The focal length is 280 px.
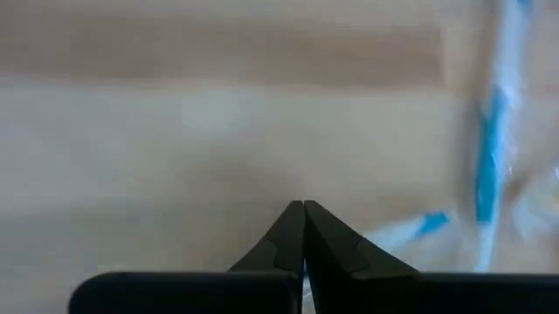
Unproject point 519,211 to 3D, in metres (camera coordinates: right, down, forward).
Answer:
(0.122, 0.027, 0.143)

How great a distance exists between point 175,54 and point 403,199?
11.4 centimetres

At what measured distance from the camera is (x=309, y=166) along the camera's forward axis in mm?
118

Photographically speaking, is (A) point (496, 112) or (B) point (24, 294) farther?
(A) point (496, 112)

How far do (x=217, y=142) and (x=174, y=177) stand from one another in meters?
0.021

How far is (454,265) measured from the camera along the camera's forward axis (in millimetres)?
133

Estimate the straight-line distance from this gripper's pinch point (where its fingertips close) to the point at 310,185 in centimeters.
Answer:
1.2

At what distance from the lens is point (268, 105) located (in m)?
0.115

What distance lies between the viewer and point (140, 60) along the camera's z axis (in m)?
0.105

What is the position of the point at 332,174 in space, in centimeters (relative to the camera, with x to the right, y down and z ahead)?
(2.2, 0.6, 12.1)

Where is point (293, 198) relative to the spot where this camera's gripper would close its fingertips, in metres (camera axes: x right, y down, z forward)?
(-0.005, -0.003, 0.007)

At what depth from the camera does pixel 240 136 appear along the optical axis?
0.369 ft

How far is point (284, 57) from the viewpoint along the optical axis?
11.7cm

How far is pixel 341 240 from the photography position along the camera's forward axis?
0.072m

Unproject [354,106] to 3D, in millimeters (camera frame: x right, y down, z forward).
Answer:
(32, -23, 124)

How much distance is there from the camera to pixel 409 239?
128 mm

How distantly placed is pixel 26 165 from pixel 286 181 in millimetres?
92

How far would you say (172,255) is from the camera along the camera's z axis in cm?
10.6

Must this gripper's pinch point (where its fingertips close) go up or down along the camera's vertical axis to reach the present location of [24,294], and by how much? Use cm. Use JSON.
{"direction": "down", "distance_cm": 2.6}

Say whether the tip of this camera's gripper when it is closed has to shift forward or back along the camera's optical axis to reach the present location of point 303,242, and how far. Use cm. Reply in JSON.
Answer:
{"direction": "back", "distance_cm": 3.7}

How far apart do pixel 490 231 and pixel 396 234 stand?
53 millimetres

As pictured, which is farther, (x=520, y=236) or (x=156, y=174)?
(x=520, y=236)

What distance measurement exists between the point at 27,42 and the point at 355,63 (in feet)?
0.405

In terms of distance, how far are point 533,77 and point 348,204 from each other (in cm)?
12.4

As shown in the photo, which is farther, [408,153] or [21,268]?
[408,153]
